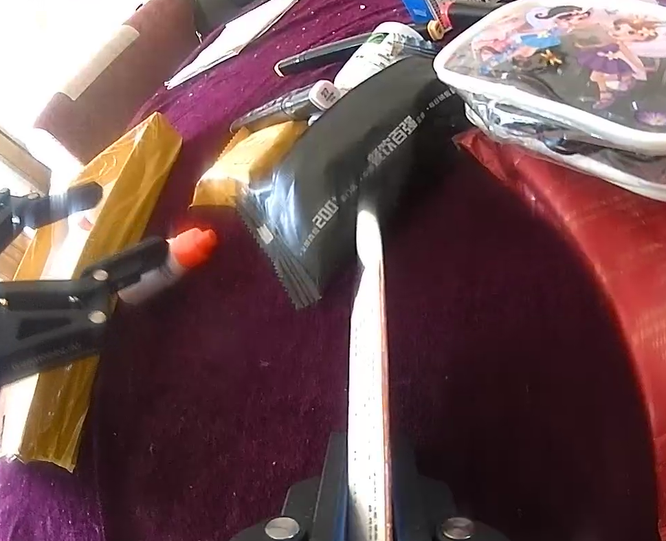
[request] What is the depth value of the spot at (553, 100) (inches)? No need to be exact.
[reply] The camera is 4 in from the spot at (553, 100).
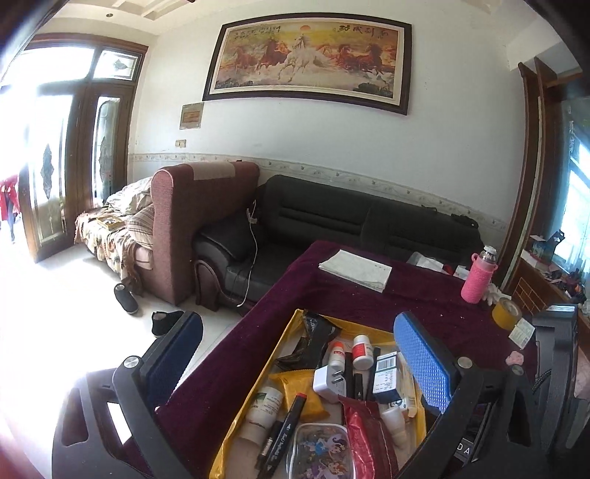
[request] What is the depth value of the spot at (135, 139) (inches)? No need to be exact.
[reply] The camera is 84 in from the spot at (135, 139).
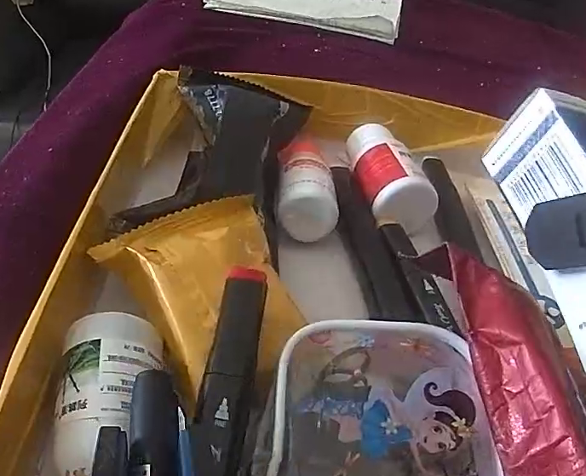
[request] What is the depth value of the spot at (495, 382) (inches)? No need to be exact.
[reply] The camera is 5 in from the spot at (495, 382).
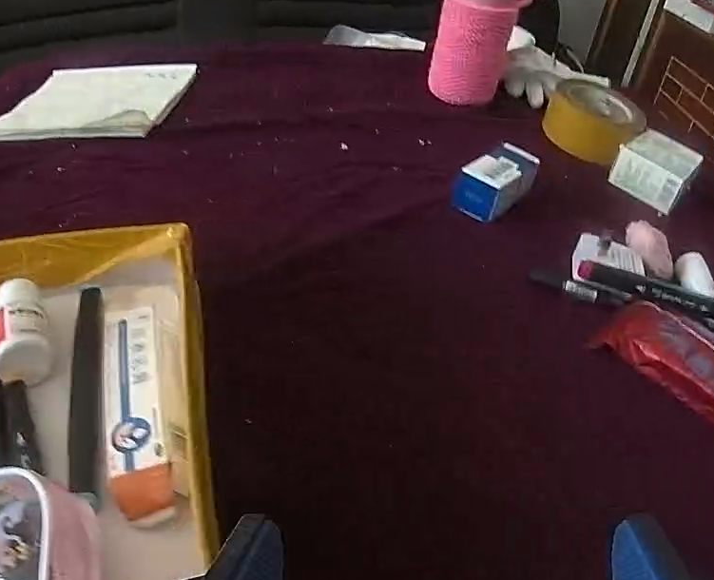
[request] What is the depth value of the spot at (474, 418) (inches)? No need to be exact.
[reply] The camera is 11 in from the spot at (474, 418).
